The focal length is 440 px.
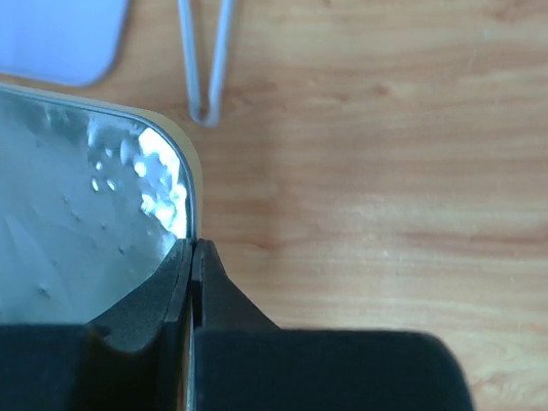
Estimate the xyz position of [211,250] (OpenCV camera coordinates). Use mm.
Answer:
(-19, 13, 131)

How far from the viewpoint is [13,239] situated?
0.603 feet

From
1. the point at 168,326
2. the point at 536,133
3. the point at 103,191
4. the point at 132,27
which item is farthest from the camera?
the point at 132,27

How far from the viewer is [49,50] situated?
367 millimetres

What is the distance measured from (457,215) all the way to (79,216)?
273 millimetres

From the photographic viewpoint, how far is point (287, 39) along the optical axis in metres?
0.354

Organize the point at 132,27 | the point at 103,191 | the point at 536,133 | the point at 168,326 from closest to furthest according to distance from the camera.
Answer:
the point at 168,326, the point at 103,191, the point at 536,133, the point at 132,27

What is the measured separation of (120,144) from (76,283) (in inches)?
2.57

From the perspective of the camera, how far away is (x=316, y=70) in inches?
13.89

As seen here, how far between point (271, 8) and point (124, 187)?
0.252m

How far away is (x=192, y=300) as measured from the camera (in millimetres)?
98

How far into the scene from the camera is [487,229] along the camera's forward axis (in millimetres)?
343

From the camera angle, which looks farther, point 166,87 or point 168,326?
point 166,87

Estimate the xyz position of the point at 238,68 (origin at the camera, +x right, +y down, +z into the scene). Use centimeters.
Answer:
(-3.0, -11.2, 35.7)

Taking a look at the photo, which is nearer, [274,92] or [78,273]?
[78,273]

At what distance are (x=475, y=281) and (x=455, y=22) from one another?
19.2 centimetres

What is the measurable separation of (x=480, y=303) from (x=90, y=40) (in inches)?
14.77

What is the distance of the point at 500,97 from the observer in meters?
0.343

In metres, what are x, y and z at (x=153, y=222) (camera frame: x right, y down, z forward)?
(-0.045, 0.006, 0.162)

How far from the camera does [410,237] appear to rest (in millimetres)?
347

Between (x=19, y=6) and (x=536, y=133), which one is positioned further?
(x=19, y=6)

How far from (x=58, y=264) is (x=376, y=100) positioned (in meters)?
0.262

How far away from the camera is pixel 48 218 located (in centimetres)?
17.7
